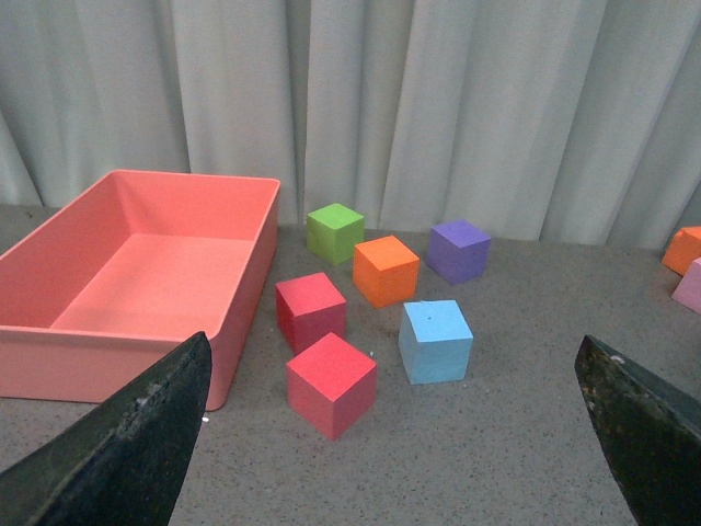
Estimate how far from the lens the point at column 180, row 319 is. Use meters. The camera is 0.514 m from the point at column 180, row 319.
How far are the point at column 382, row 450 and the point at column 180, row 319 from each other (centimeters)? Just about 28.2 cm.
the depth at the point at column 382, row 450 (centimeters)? 38.4 cm from the camera.
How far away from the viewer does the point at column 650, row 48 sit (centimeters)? It's about 56.2 cm away.
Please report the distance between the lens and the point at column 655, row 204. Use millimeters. Close to 694 mm.
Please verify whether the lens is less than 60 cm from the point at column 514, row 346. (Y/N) Y.
